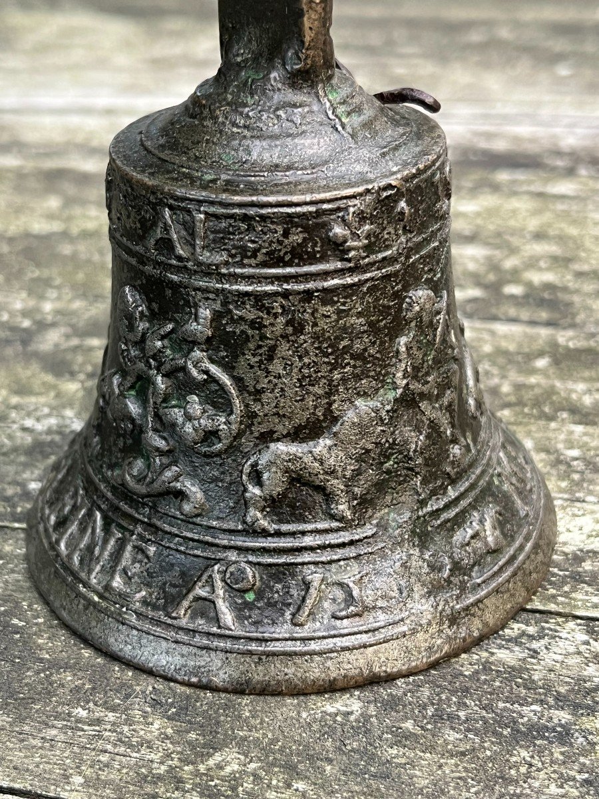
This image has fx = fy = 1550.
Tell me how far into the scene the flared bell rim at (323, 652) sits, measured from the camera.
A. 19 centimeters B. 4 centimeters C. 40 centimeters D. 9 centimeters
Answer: A. 19 centimeters
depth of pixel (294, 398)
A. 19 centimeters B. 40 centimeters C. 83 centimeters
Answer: A. 19 centimeters
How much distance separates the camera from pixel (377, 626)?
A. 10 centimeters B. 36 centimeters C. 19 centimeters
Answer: C. 19 centimeters
